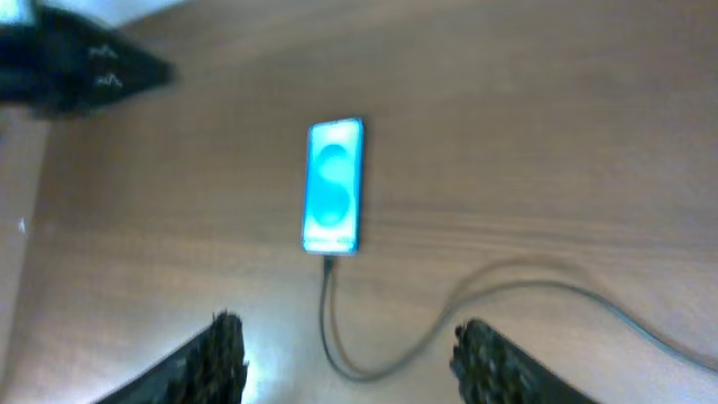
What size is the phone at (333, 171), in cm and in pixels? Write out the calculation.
True span ~ 16.3 cm
Edges: (329, 254), (337, 120)
Span in the image = sqrt((337 - 329)**2 + (254 - 120)**2) = 134 px
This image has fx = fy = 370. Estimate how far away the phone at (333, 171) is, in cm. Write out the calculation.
Distance = focal length * true span / span in the image = 370 * 16.3 / 134 = 45.0 cm
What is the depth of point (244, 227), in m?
0.502
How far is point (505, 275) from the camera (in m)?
0.341
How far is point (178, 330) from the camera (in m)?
0.526
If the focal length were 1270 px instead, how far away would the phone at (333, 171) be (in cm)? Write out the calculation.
Distance = focal length * true span / span in the image = 1270 * 16.3 / 134 = 154.5 cm
